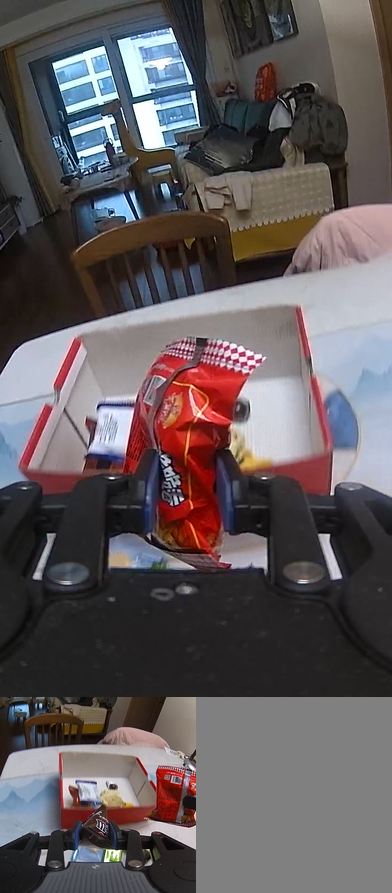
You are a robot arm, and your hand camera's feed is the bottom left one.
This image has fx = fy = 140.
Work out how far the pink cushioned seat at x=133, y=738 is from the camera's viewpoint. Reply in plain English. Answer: 91.7 cm or so.
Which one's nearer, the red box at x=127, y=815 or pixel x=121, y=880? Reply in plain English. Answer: Pixel x=121, y=880.
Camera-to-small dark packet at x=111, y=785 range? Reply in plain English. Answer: The camera is 50.1 cm from the small dark packet at x=111, y=785.
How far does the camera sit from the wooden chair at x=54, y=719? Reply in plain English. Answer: Approximately 86.0 cm.
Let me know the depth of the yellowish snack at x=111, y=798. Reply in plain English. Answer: The camera is 42.2 cm from the yellowish snack at x=111, y=798.
